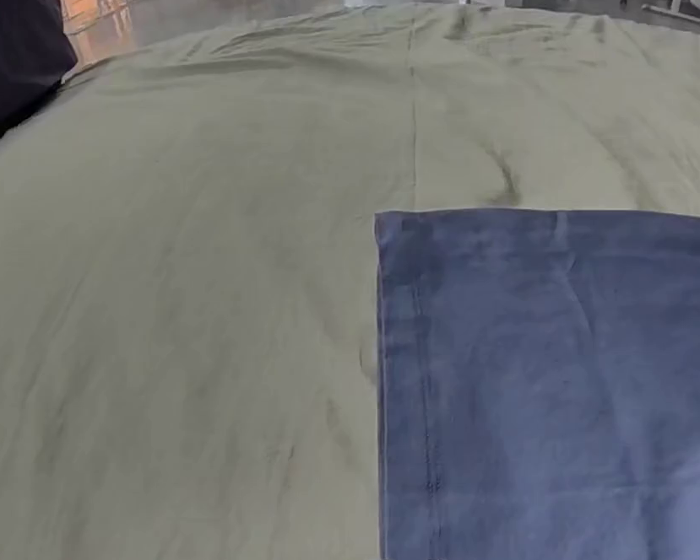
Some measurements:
Can you estimate how far the spot at 56,368 is from the spot at 237,210? Answer in mm.
Answer: 166mm.
What distance separates the spot at 260,504 from the camera? Answer in mm.
Answer: 186mm.
What's the camera depth reading for the spot at 80,196? Answer in mm.
Answer: 422mm.
How far into the scene is the spot at 56,368, counting from the camera? Answer in mm.
Answer: 263mm.
Quick one: depth of the spot at 359,252? Answer in mm.
Answer: 291mm.
How far is the spot at 490,14 from me, looking through this camera? Answer in mm.
Answer: 691mm.
Could you estimate how far the spot at 411,79 is from the camera? Answer in mm.
Answer: 485mm.
So how far away from us is the spot at 237,210 in this picture? Answer in mm.
Answer: 347mm.
